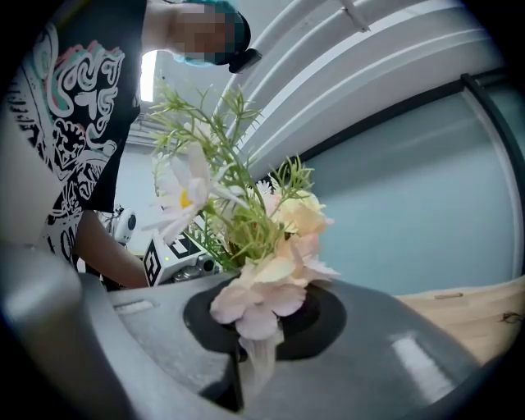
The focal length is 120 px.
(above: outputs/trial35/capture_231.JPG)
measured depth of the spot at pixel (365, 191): 73.7 centimetres
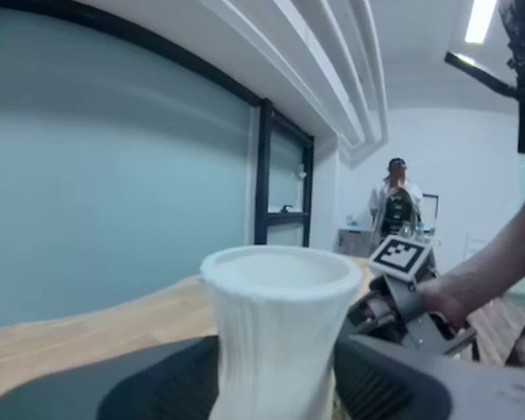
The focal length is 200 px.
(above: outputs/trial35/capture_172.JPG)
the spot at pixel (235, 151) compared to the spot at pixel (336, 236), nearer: the spot at pixel (235, 151)
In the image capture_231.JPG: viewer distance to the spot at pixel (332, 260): 88.3 centimetres
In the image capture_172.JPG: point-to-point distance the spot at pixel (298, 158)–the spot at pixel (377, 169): 139.3 centimetres
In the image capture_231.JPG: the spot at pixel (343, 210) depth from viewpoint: 86.5 centimetres
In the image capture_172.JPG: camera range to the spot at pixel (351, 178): 292.0 centimetres
